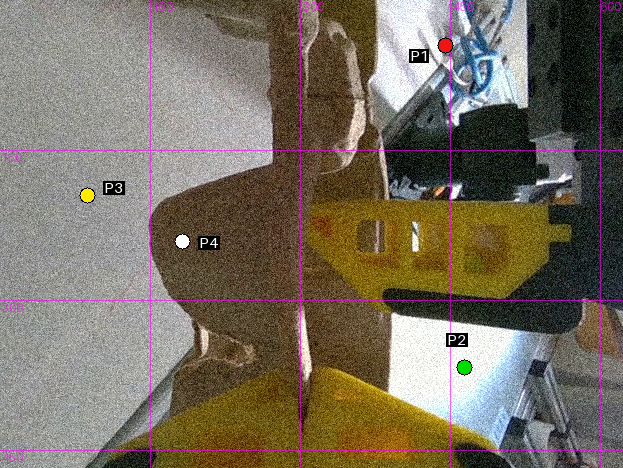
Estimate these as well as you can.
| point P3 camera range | 11.6in. |
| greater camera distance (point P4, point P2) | Point P2. |
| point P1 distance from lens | 23.4in. |
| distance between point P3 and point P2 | 21.1in. |
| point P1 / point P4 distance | 22.9in. |
